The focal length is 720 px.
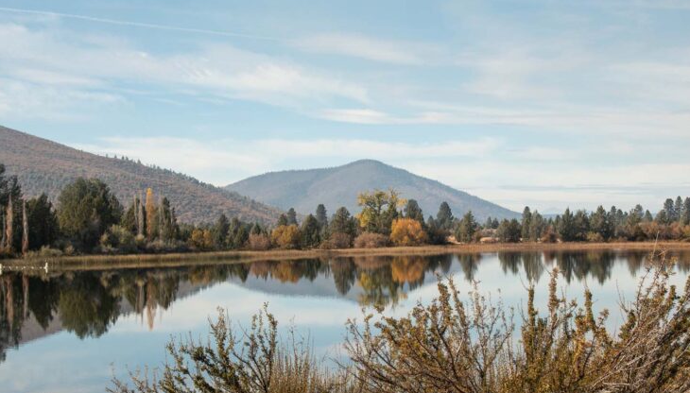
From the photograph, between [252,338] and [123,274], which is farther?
[123,274]

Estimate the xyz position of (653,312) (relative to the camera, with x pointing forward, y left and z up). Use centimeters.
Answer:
(561, -247, -93)

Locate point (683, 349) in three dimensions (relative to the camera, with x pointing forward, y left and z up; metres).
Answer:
(5.96, -2.88, -1.30)

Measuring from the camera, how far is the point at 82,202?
255 feet

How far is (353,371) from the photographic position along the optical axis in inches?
309

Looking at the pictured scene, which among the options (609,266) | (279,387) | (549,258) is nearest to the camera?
(279,387)

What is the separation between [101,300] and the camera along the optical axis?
110ft

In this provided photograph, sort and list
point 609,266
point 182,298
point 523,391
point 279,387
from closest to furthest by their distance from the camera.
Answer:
1. point 523,391
2. point 279,387
3. point 182,298
4. point 609,266

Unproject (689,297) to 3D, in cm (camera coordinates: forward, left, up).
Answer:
(558, -274, -80)

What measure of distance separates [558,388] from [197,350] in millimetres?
3702

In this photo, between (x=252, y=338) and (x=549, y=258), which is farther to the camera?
(x=549, y=258)

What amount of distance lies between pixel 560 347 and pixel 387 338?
1464 mm

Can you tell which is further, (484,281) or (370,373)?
(484,281)

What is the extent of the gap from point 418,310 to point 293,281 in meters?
40.3

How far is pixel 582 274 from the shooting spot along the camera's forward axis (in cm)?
4060

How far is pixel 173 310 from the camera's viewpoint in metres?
29.1

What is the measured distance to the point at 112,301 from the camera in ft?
108

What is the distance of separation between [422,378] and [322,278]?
4298 centimetres

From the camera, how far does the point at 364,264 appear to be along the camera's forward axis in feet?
218

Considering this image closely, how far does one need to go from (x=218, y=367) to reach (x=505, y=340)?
3209 mm

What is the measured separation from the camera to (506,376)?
610 cm

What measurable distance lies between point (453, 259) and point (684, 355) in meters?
66.5

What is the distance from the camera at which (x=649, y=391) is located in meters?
5.71
